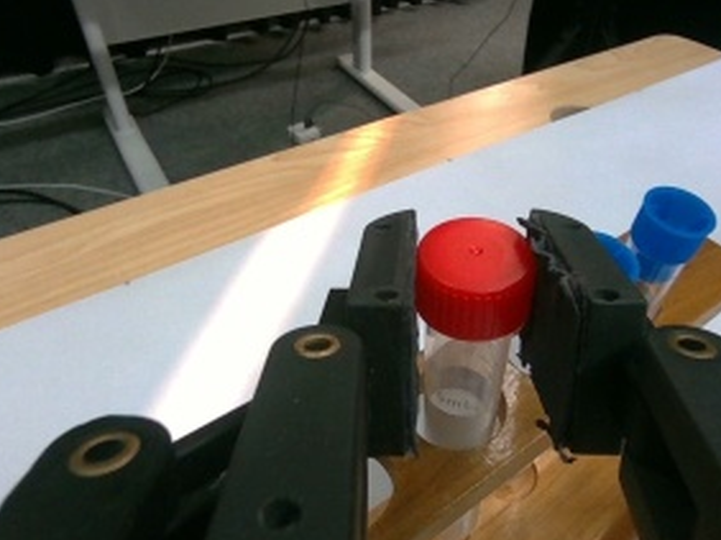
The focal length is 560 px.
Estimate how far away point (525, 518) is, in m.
0.176
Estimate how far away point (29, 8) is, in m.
1.622
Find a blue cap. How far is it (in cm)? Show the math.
Pixel: (673, 226)
Opposite edges: (655, 260), (689, 192)
Span in the image = √((689 - 655)² + (260 - 192)²) = 76 px
Real span ≈ 1.8 cm
Depth = focal length · real span / span in the image = 560 · 1.8 / 76 = 13.3 cm
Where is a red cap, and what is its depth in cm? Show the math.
Pixel: (474, 259)
Opposite edges: (476, 218), (476, 339)
Span in the image = 339 - 218 = 121 px
Real span ≈ 2.0 cm
Depth = focal length · real span / span in the image = 560 · 2.0 / 121 = 9.3 cm
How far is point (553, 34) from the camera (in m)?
1.486
